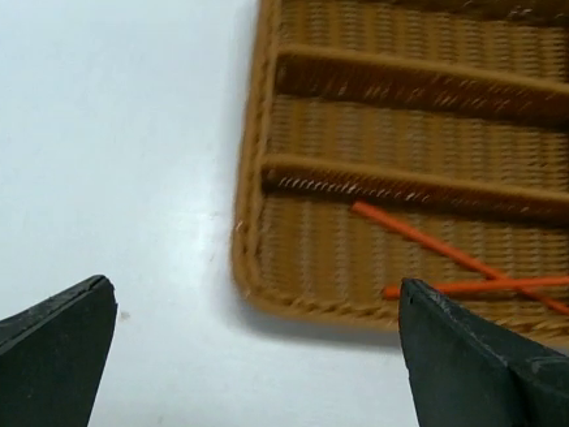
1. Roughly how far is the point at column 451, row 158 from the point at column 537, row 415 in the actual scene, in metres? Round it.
0.37 meters
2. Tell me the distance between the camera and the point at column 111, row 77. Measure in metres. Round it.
0.42 meters
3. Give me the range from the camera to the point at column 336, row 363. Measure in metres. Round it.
0.38 meters
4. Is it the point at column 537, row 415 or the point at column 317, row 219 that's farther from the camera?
The point at column 317, row 219
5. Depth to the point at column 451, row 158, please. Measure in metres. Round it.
0.42 meters
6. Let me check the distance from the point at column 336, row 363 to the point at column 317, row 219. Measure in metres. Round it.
0.11 meters
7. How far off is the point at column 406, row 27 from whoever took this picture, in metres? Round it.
0.45 meters
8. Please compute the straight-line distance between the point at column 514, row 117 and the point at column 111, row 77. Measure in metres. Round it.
0.34 meters
